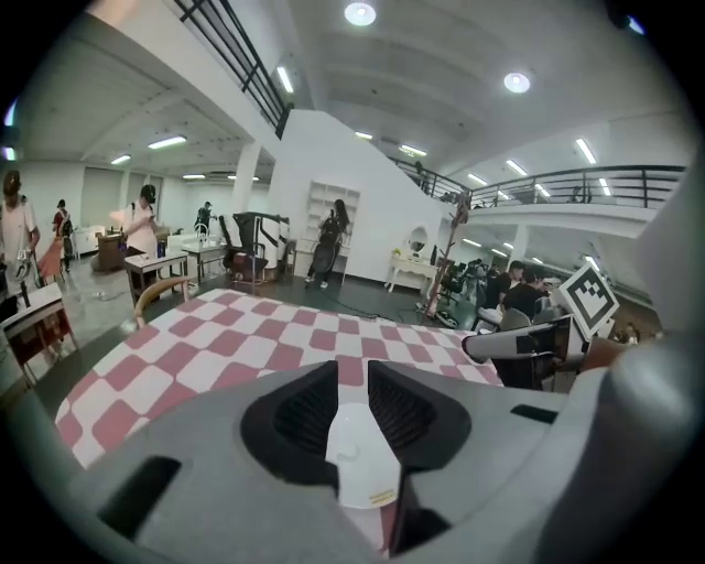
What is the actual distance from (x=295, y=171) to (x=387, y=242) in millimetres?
2532

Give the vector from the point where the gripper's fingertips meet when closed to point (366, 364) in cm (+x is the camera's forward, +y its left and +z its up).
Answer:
(24.9, -2.5, -13.8)

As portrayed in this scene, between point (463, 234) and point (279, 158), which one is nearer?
point (279, 158)

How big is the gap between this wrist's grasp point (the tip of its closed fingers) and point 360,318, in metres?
0.463

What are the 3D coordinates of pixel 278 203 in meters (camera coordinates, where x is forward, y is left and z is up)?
(3.208, 1.580, 1.671)

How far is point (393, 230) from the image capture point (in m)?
3.577

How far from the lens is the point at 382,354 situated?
0.406 metres

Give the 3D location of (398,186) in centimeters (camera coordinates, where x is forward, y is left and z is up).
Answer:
(331.3, -101.6, 208.2)

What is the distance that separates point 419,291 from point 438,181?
12.508ft

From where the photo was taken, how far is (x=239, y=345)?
310mm

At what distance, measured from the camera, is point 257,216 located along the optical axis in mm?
2172

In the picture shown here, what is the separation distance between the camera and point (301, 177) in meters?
3.099

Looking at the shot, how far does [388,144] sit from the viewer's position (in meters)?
6.182

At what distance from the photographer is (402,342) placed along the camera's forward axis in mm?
477

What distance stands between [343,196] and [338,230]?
102.1 centimetres

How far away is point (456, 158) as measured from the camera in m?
5.282

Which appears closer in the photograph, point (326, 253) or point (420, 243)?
point (326, 253)

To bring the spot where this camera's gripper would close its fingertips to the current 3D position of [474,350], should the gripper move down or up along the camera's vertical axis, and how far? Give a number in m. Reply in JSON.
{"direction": "down", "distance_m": 0.031}

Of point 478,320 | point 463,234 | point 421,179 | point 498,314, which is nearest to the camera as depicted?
point 498,314

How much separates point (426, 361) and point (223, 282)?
9.220 ft

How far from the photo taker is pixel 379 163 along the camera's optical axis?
3133 mm

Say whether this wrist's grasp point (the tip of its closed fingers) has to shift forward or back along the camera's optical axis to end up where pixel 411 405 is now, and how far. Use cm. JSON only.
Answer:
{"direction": "back", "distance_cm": 4.8}

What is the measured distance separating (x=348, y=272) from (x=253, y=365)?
11.489ft

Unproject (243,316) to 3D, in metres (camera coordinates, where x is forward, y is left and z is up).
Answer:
(0.409, 0.299, -0.099)

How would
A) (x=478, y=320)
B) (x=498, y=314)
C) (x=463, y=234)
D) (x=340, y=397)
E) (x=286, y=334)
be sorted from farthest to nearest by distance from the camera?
(x=463, y=234) → (x=478, y=320) → (x=498, y=314) → (x=286, y=334) → (x=340, y=397)

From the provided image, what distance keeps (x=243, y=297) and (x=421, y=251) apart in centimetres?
388.1

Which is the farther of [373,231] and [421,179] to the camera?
[421,179]
